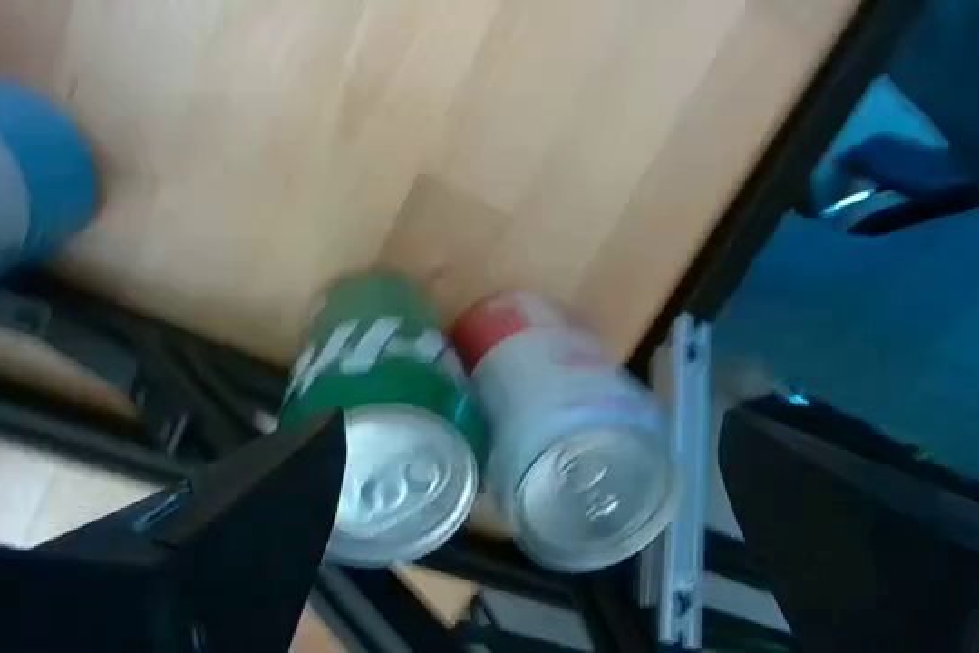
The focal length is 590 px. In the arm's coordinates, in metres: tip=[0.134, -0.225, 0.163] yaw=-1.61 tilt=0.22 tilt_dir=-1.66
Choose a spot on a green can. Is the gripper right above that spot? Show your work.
Green can: at (376, 369)
Going straight down, the gripper lands at: (402, 245)
Offset right in the picture ≈ -0.020 m
Offset up in the picture ≈ -0.016 m
Picture right, in the arm's axes = (cos(yaw), sin(yaw)) = (cos(-1.61), sin(-1.61)) = (-0.039, -0.999)
Picture up, in the arm's axes = (-sin(yaw), cos(yaw)) = (0.999, -0.039)
Move = offset right * picture right + offset up * picture up = -0.020 * (-0.039, -0.999) + (-0.016) * (0.999, -0.039) = (-0.015, 0.021) m
Target = tip + move = (0.134, -0.225) + (-0.015, 0.021) = (0.119, -0.204) m
Distance to move = sqrt((-0.015)^2 + 0.021^2) = 0.026 m
Lined up (within 0.02 m)? 0.026 >= 0.02, so no
